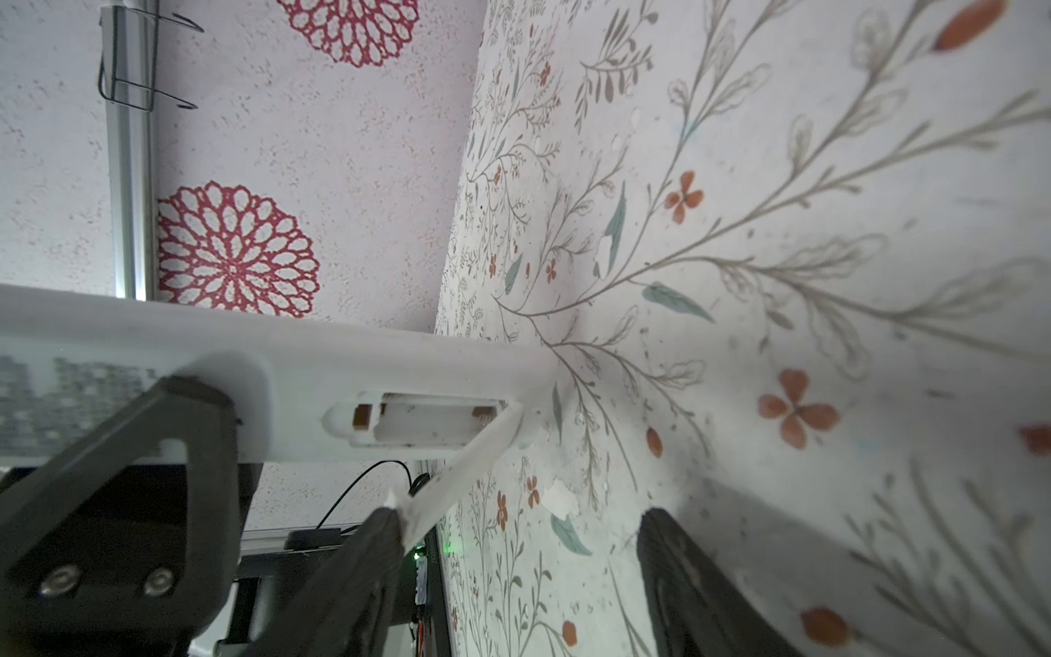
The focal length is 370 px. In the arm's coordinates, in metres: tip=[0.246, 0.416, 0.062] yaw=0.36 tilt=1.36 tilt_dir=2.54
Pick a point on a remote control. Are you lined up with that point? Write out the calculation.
Remote control: pixel (342, 364)
Where the gripper would land if lowered straight down: (649, 525)
Offset right in the picture ≈ -0.020 m
Offset up in the picture ≈ 0.042 m
Picture right, in the arm's axes = (cos(yaw), sin(yaw)) = (cos(0.36), sin(0.36)) = (0.936, 0.352)
Picture up, in the arm's axes = (-sin(yaw), cos(yaw)) = (-0.352, 0.936)
Move = offset right * picture right + offset up * picture up = -0.020 * (0.936, 0.352) + 0.042 * (-0.352, 0.936) = (-0.034, 0.032) m
New position = tip + move = (0.246, 0.416) + (-0.034, 0.032) = (0.212, 0.448) m
Distance to move = sqrt((-0.034)^2 + 0.032^2) = 0.047 m
Lined up (within 0.02 m)? 0.047 >= 0.02, so no
